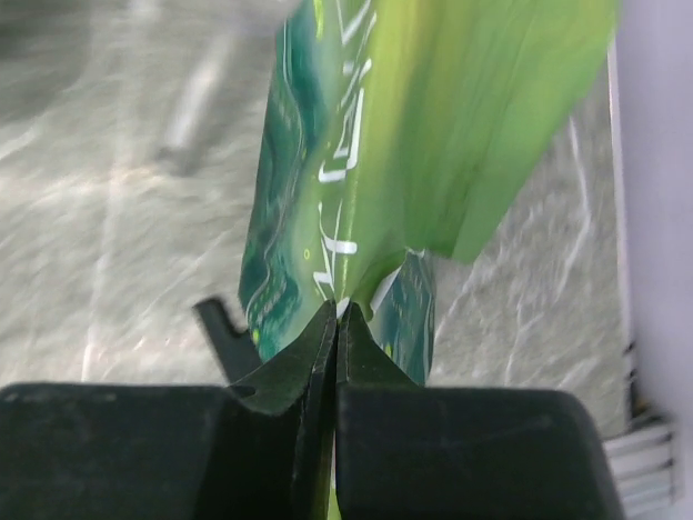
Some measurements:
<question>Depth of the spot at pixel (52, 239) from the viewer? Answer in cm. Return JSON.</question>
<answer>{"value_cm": 32.3}</answer>
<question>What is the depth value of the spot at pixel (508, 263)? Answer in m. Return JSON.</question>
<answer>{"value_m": 0.382}</answer>
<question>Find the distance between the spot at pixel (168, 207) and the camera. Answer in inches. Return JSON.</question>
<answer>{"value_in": 13.1}</answer>
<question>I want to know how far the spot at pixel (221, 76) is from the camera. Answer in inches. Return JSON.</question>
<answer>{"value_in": 12.7}</answer>
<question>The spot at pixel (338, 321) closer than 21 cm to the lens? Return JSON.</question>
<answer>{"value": true}</answer>
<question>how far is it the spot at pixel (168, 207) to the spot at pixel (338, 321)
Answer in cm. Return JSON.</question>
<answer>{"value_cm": 25.6}</answer>
